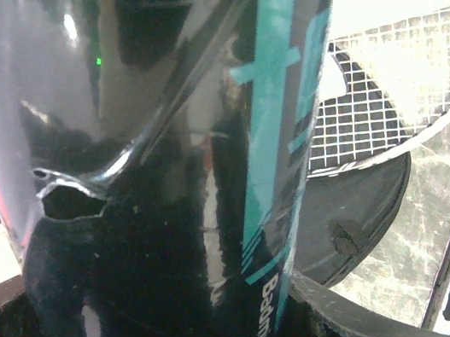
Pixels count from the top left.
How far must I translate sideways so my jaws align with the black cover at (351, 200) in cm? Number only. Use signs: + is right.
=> 11.8
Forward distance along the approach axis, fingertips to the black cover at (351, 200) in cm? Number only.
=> 8.4
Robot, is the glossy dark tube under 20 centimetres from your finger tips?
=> yes
